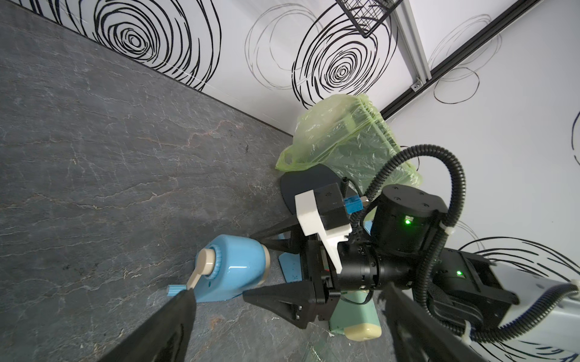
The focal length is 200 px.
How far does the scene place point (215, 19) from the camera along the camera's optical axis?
400 mm

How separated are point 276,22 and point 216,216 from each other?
40.5cm

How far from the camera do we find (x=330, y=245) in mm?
200

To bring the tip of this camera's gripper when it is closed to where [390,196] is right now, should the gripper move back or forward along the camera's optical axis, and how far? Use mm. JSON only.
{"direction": "forward", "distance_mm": 121}

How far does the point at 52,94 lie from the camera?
0.836 feet

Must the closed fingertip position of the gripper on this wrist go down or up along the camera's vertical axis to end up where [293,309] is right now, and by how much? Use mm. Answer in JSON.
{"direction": "down", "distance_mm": 84}

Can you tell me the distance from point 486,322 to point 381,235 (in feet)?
0.421

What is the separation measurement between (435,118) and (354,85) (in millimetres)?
315

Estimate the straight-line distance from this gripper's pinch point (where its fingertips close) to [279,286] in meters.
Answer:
0.129

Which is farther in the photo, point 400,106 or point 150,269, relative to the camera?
point 400,106

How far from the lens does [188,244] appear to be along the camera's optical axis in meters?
0.278

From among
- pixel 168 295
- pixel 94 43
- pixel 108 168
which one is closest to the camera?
pixel 168 295

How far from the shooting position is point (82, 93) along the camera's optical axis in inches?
11.04

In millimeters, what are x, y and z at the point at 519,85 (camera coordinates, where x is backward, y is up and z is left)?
(-579, 263, -664)

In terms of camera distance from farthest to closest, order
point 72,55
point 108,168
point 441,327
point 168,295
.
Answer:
point 72,55 > point 108,168 > point 168,295 > point 441,327

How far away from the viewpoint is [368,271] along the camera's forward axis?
230 mm

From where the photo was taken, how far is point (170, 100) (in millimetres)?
389

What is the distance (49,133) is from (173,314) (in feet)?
0.969

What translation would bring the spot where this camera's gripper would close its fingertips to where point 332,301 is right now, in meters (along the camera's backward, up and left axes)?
(-0.112, -0.063, -0.045)

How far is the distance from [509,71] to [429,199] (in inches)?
27.88

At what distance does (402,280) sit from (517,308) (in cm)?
12.6

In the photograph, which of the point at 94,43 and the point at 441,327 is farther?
the point at 94,43

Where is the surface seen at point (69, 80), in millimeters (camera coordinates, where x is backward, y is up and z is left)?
(-278, 132, 300)

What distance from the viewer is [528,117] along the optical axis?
22.01 inches

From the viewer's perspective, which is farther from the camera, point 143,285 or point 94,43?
point 94,43

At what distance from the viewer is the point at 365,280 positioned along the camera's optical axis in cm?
23.0

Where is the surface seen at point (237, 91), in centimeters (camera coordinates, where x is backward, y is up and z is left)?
(-54.2, 22.9, 13.5)
